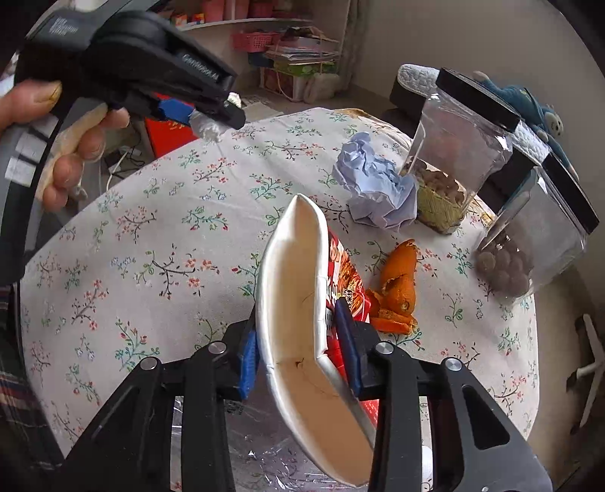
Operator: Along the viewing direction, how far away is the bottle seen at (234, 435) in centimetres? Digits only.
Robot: 12.4
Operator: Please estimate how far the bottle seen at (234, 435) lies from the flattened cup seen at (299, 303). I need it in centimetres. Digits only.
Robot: 12.4
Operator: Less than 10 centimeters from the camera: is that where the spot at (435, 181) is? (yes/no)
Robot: no
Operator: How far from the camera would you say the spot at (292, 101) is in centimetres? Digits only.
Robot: 100.1
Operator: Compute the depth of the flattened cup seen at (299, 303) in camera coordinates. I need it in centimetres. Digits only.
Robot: 10.1
